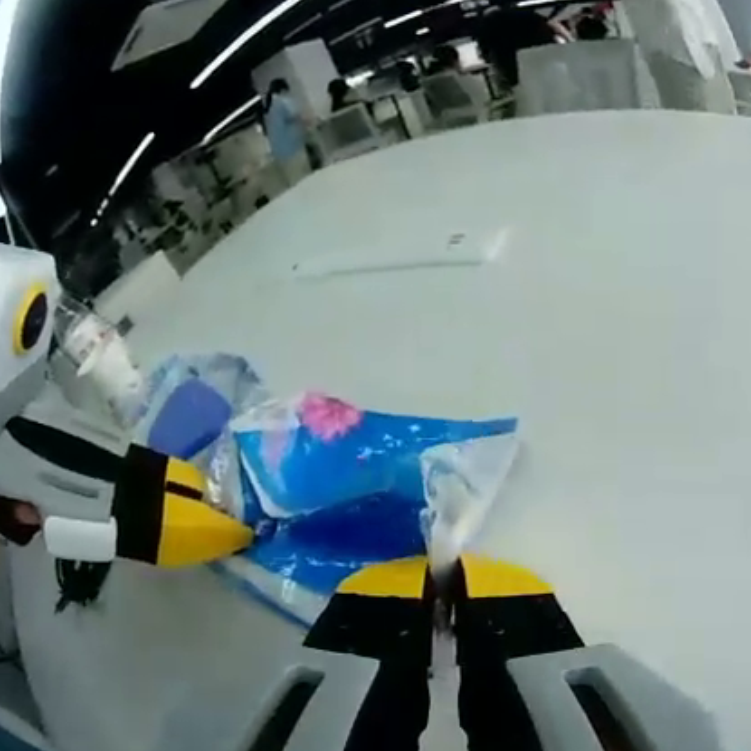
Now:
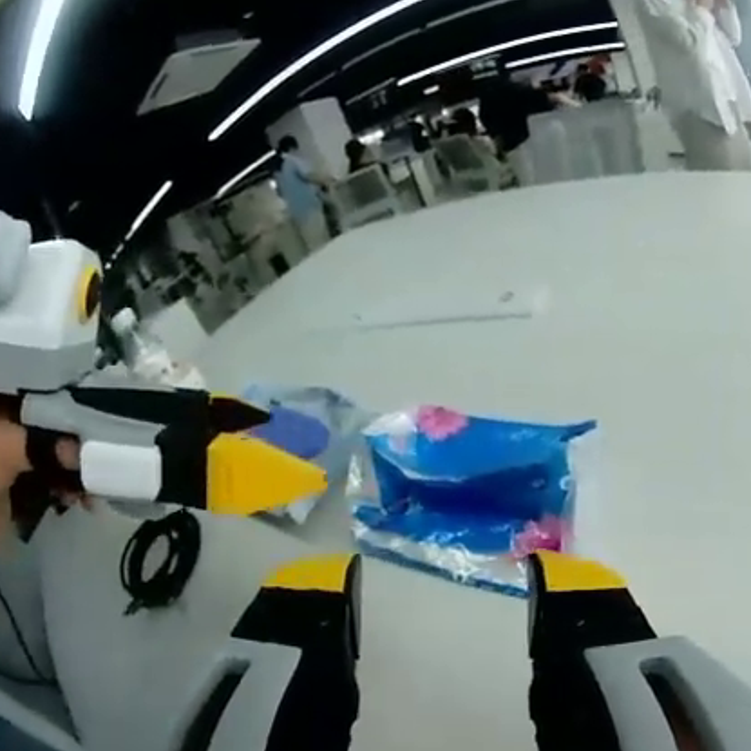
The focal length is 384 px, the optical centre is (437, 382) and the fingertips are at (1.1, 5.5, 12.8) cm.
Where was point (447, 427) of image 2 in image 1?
[336, 425]
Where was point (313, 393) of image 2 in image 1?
[226, 361]
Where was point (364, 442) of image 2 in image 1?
[235, 442]
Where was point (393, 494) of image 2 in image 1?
[258, 512]
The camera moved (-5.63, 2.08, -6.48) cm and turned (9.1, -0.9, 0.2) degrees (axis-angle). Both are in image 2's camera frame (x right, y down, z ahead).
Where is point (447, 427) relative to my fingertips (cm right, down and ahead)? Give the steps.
Match in image 1: (336, 425)
Lens distortion: small
Corrected for the turn = (336, 425) rotated by (-9.1, 0.9, -0.2) degrees = (340, 488)
Parallax in x = 340 - 447 = -107 px
Pixels from centre = 340 - 437 = -97 px
Depth = (focal length · move right - pixels from centre · move ahead) / parallax = (384 · (-5.63) - (-97) · (-6.48)) / (-107) = (-2161.92 - 628.56) / (-107) = -2790.48 / (-107) = 26.1 cm
Right of the camera = (x - centre x) · depth / focal length = (447 - 437) · 26.1 / 384 = 0.7 cm
Down from the camera = (y - centre y) · depth / focal length = (427 - 382) · 26.1 / 384 = 3.1 cm
From the fingertips = (right, down, depth) - fingertips = (0.7, 3.1, 26.1) - (1.1, 5.5, 12.8) = (-0.4, -2.4, 13.3) cm
Would closing now pinch that exact spot? no
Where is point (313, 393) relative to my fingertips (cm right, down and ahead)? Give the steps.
Match in image 1: (226, 361)
Lens distortion: too large to triangulate
Depth ≈ 35.8 cm
Right of the camera ≈ -12.0 cm
Down from the camera ≈ 1.1 cm
From the fingertips = (right, down, depth) - fingertips = (-12.0, 1.1, 35.8) - (1.1, 5.5, 12.8) = (-13.1, -4.4, 23.0) cm
Would closing now pinch that exact spot? no
